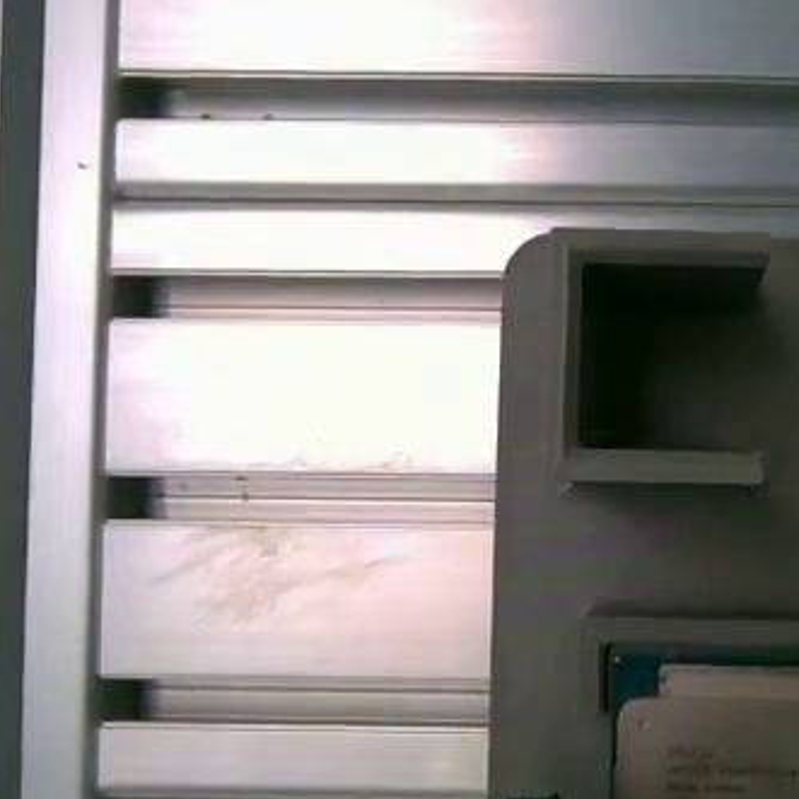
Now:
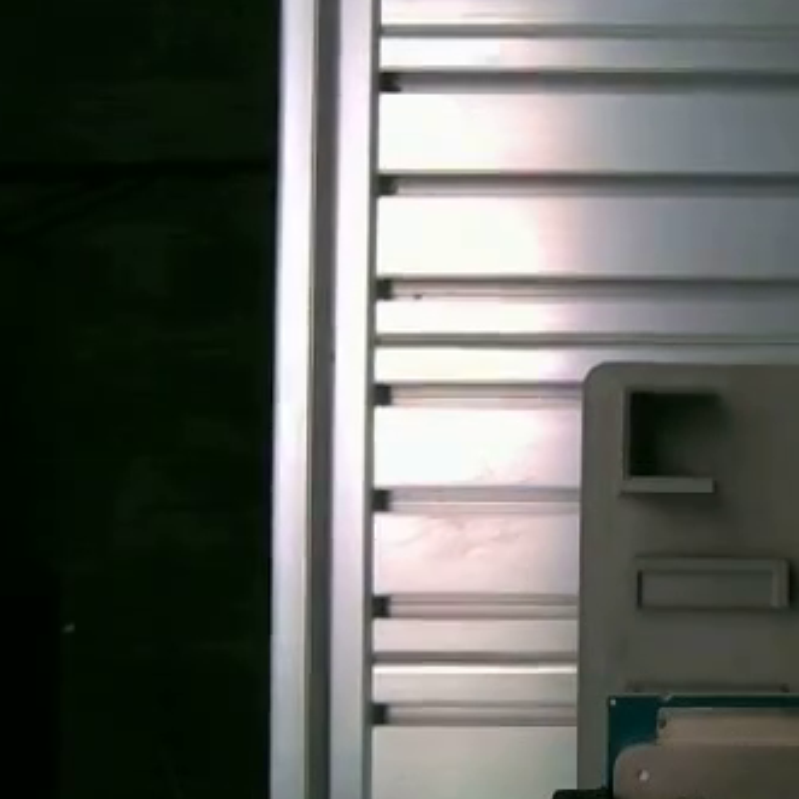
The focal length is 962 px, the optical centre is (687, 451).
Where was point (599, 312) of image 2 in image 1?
[544, 145]
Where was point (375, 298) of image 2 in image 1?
[117, 114]
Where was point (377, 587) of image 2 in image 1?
[108, 664]
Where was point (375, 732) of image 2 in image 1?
out of view
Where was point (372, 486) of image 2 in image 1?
[106, 469]
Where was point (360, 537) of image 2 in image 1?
[82, 565]
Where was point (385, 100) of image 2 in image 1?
out of view
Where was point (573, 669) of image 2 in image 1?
out of view
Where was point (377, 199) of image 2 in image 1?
out of view
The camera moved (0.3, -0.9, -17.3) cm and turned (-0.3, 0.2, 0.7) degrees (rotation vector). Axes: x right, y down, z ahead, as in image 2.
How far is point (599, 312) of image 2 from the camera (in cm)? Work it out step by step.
Match in image 1: (544, 145)
Lens distortion: small
Corrected for the turn = (544, 145) rotated by (0.3, -0.2, -0.7) degrees = (537, 141)
Disparity in y = 141 - 312 = -171 px
Pixels from centre = 141 - 451 = -310 px
Depth = (focal length * move down - pixels from centre * move ahead) / disparity = (962 * (-0.9) - (-310) * (-17.3)) / (-171) = (-865.8 - 5363) / (-171) = -6228.8 / (-171) = 36.4 cm
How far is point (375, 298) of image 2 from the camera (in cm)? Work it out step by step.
Match in image 1: (117, 114)
Lens distortion: too large to triangulate
Estimated depth ≈ 36.3 cm
